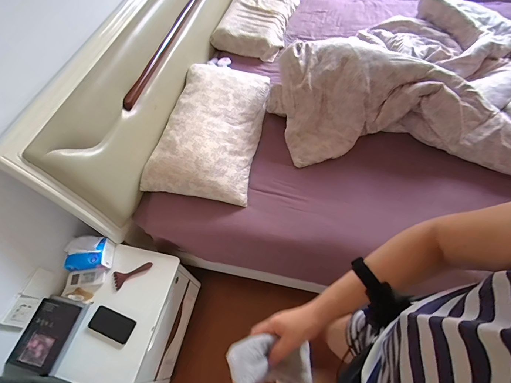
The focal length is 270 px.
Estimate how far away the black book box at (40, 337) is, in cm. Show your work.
Edges: (62, 297), (21, 377)
Physical size parallel to the image plane: about 29.4 cm
Apparent size = sqrt((62 - 21)^2 + (377 - 297)^2) = 90 px
Distance from the camera = focal length * physical size / apparent size = 270 * 29.4 / 90 = 88.2 cm
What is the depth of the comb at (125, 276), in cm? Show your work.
Edges: (115, 288), (152, 263)
Physical size parallel to the image plane: about 16.5 cm
Apparent size = sqrt((152 - 115)^2 + (288 - 263)^2) = 45 px
Distance from the camera = focal length * physical size / apparent size = 270 * 16.5 / 45 = 99.0 cm
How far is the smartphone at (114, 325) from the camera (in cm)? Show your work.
Edges: (93, 315), (131, 334)
Physical size parallel to the image plane: about 14.2 cm
Apparent size = sqrt((131 - 93)^2 + (334 - 315)^2) = 42 px
Distance from the camera = focal length * physical size / apparent size = 270 * 14.2 / 42 = 91.3 cm
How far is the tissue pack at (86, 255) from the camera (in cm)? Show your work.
Edges: (64, 250), (114, 250)
Physical size parallel to the image plane: about 17.9 cm
Apparent size = 114 - 64 = 50 px
Distance from the camera = focal length * physical size / apparent size = 270 * 17.9 / 50 = 96.7 cm
